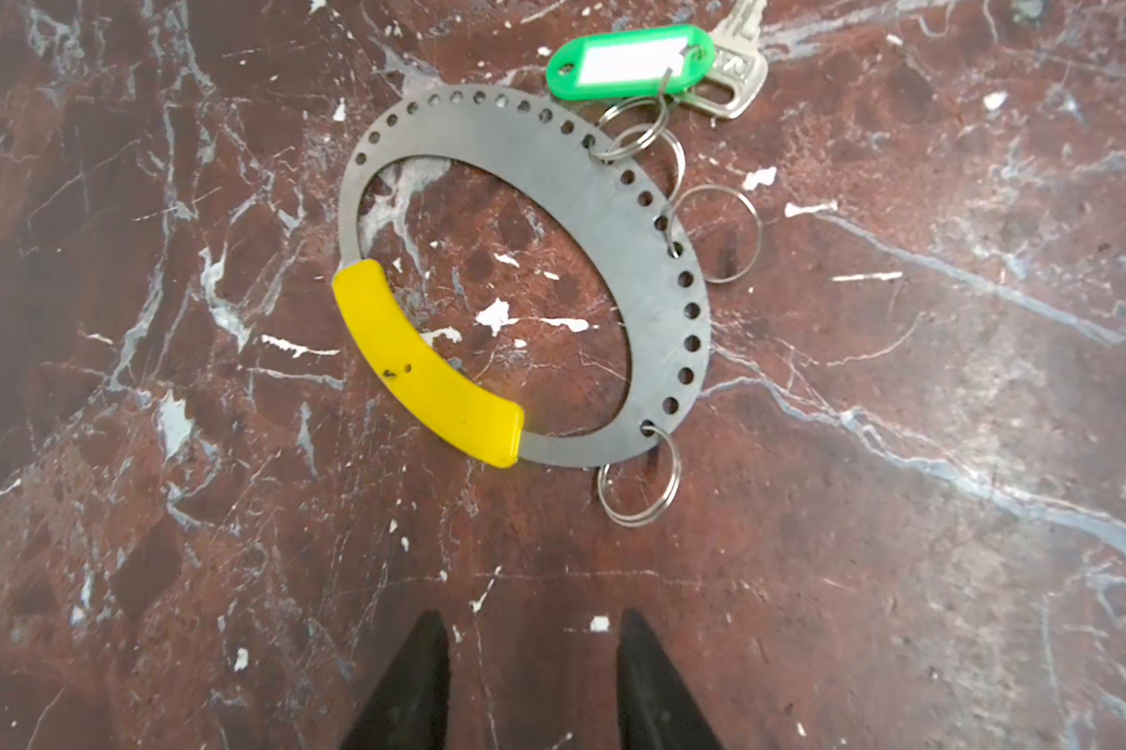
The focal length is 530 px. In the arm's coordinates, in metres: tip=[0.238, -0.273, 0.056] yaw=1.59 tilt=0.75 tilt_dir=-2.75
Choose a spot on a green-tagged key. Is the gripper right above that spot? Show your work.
Green-tagged key: pixel (616, 64)
Where the gripper would land: (587, 585)
Gap right in the image ~ 0.015 m
Gap up in the image ~ 0.134 m
Image right, in the arm's axes = (cos(yaw), sin(yaw)) = (cos(1.59), sin(1.59)) = (-0.019, 1.000)
Image up, in the arm's axes = (-sin(yaw), cos(yaw)) = (-1.000, -0.019)
Move = gap right * image right + gap up * image up = 0.015 * (-0.019, 1.000) + 0.134 * (-1.000, -0.019) = (-0.134, 0.012) m
Goal = tip + move = (0.238, -0.273) + (-0.134, 0.012) = (0.104, -0.261) m
Length of the move = sqrt((-0.134)**2 + 0.012**2) = 0.135 m
Lined up (within 0.02 m)? 0.135 >= 0.02, so no
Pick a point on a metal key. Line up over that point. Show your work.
Metal key: pixel (737, 73)
Where the gripper would land: (587, 585)
Gap right in the image ~ 0.047 m
Gap up in the image ~ 0.129 m
Image right, in the arm's axes = (cos(yaw), sin(yaw)) = (cos(1.59), sin(1.59)) = (-0.019, 1.000)
Image up, in the arm's axes = (-sin(yaw), cos(yaw)) = (-1.000, -0.019)
Move = gap right * image right + gap up * image up = 0.047 * (-0.019, 1.000) + 0.129 * (-1.000, -0.019) = (-0.130, 0.045) m
Goal = tip + move = (0.238, -0.273) + (-0.130, 0.045) = (0.108, -0.228) m
Length of the move = sqrt((-0.130)**2 + 0.045**2) = 0.138 m
Lined up to begin with (within 0.02 m)? 0.138 >= 0.02, so no
